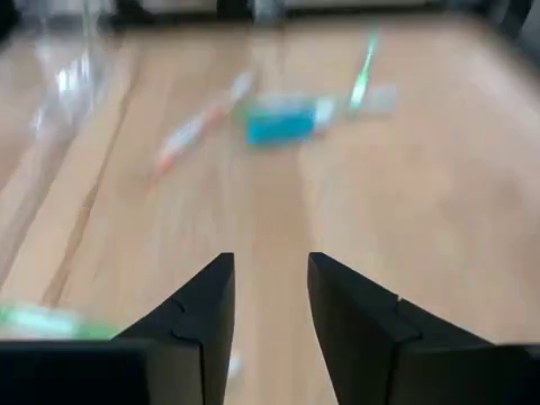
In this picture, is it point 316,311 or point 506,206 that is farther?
point 506,206

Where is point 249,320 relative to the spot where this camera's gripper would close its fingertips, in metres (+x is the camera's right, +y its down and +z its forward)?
(-0.015, 0.061, 0.135)

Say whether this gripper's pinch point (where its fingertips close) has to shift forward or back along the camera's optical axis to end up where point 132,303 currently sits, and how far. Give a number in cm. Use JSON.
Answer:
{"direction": "forward", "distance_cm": 14.0}

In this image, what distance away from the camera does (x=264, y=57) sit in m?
0.50

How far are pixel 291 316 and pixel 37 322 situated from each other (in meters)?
0.17

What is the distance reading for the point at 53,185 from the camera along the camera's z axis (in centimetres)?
32.6

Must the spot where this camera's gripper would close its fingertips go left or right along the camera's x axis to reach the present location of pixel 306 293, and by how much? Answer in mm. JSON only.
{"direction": "right", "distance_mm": 25}

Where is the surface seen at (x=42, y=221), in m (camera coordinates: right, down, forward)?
(-0.198, 0.016, 0.296)

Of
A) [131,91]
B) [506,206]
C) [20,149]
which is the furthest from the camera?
[131,91]

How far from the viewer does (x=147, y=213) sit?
1.004ft

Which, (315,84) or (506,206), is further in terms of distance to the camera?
(315,84)

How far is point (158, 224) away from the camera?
0.977ft

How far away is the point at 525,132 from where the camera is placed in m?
0.39

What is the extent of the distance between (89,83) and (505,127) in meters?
0.48

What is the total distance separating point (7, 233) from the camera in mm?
287

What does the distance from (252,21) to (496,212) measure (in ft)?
1.48

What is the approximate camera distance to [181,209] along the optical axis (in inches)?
12.16

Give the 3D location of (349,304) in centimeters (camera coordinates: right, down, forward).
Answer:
(1.6, 2.1, 7.7)

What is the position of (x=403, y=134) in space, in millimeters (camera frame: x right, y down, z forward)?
(135, -69, 384)

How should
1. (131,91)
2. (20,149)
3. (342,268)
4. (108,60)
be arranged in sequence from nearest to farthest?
(342,268) → (20,149) → (131,91) → (108,60)

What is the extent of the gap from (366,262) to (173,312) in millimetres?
231

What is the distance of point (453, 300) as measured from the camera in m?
0.26

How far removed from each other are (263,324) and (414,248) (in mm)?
132

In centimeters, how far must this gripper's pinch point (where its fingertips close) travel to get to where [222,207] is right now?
20.7

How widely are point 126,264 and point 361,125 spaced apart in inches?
10.76

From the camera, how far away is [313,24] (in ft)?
1.89

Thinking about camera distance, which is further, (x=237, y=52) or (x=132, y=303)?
(x=237, y=52)
